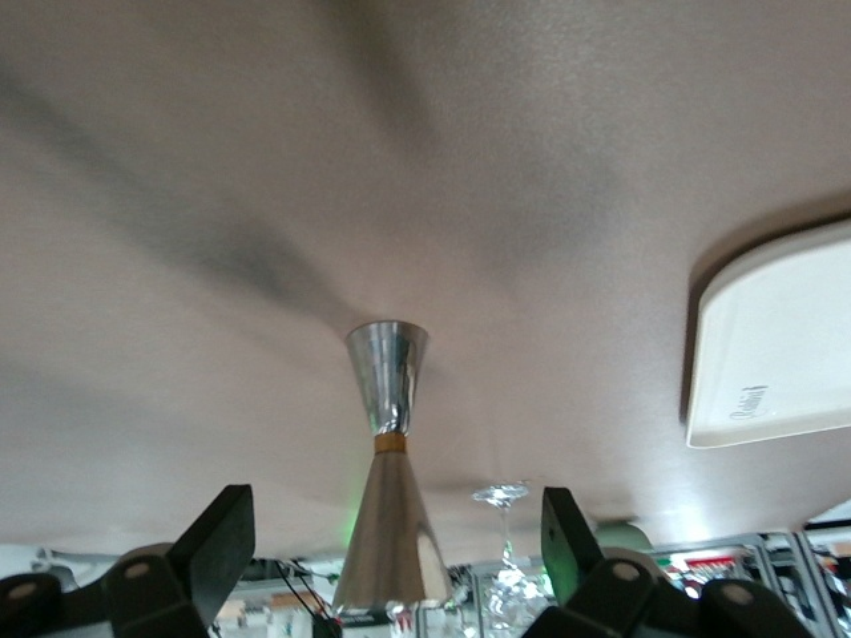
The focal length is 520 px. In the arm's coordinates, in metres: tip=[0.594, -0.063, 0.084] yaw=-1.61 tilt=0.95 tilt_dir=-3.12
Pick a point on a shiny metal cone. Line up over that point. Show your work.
Shiny metal cone: pixel (394, 568)
Where the gripper would land: (384, 289)
Offset right in the picture ≈ -0.004 m
Offset up in the picture ≈ -0.029 m
Picture right, in the arm's axes = (cos(yaw), sin(yaw)) = (cos(-1.61), sin(-1.61)) = (-0.039, -0.999)
Picture up, in the arm's axes = (-sin(yaw), cos(yaw)) = (0.999, -0.039)
Move = offset right * picture right + offset up * picture up = -0.004 * (-0.039, -0.999) + (-0.029) * (0.999, -0.039) = (-0.029, 0.005) m
Target = tip + move = (0.594, -0.063) + (-0.029, 0.005) = (0.565, -0.058) m
Length of the move = sqrt((-0.029)^2 + 0.005^2) = 0.029 m
Lined up before the move (within 0.02 m)? 0.029 >= 0.02, so no
